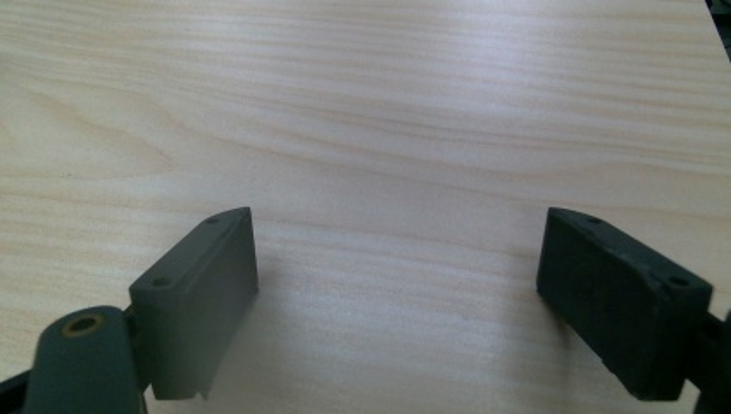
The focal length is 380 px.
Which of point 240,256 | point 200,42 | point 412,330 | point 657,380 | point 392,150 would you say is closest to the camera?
point 657,380

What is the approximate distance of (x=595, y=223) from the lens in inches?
3.27

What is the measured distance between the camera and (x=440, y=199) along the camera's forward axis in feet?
0.431

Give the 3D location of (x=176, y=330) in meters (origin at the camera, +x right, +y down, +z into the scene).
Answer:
(-0.032, 0.021, 0.063)

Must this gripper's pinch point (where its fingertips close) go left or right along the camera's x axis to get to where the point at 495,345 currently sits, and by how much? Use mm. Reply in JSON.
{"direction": "right", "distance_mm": 29}

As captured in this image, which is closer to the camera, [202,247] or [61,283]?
[202,247]

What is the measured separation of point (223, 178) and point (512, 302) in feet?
0.347

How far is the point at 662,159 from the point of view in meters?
0.141

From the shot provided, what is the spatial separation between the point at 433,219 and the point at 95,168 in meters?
0.123

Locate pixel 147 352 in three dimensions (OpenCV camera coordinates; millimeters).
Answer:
(-37, 25, 64)

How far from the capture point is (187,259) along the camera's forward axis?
7.0 centimetres

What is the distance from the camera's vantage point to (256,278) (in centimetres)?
11.6

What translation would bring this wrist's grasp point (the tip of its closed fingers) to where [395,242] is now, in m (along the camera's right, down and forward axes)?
(0.001, 0.005, 0.011)

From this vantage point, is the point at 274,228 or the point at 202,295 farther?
the point at 274,228

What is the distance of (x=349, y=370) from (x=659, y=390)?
7.0cm

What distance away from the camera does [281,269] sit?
4.67 inches

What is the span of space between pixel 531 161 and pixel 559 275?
0.064 meters

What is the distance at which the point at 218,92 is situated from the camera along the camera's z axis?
0.503 feet

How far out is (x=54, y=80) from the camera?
0.155m

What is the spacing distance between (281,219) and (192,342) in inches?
2.51

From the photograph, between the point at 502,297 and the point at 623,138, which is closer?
the point at 502,297

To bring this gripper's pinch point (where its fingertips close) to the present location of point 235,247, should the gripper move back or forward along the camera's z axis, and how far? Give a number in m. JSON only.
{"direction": "back", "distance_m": 0.029}

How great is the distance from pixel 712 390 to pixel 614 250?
0.99 inches

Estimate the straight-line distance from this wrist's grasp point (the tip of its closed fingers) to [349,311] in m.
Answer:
0.028

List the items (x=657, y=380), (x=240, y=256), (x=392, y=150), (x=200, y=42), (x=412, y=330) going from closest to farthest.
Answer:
1. (x=657, y=380)
2. (x=240, y=256)
3. (x=412, y=330)
4. (x=392, y=150)
5. (x=200, y=42)

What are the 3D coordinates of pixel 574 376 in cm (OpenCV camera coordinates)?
(5.9, 4.8, 10.5)

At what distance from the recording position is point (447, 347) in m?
0.108
